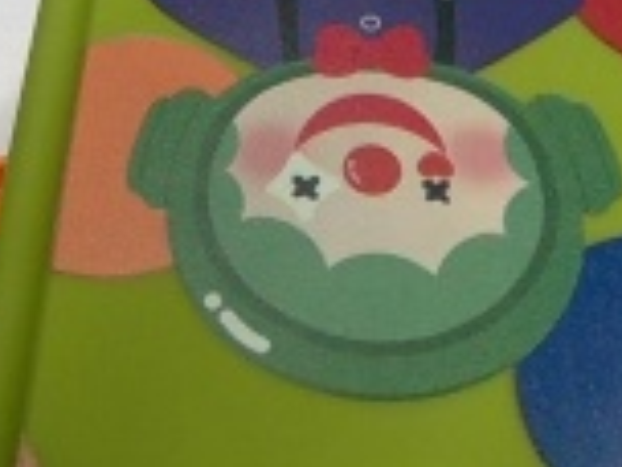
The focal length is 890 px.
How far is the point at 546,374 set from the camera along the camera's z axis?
0.070 meters

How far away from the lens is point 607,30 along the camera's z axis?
8.9 centimetres

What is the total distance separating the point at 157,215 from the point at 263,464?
24mm

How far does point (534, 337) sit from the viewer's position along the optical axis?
7.2 centimetres

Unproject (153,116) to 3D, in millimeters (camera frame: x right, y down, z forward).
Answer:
(-14, -11, 82)

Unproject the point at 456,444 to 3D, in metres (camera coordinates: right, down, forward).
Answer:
(0.011, 0.016, 0.068)

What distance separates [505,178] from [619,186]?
10 mm

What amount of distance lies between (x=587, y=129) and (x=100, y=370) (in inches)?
1.90

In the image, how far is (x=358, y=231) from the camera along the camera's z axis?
76 millimetres

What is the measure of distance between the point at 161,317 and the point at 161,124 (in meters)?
0.019

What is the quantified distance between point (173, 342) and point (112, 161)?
0.061 ft

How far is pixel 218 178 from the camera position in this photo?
79 millimetres

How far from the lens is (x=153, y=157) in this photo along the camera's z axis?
0.080 meters

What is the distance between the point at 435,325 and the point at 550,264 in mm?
12

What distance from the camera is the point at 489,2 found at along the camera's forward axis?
0.090 m

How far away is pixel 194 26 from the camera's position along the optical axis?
88mm

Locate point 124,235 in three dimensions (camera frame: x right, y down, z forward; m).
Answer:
(-0.016, 0.000, 0.076)

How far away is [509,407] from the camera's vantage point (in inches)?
2.73
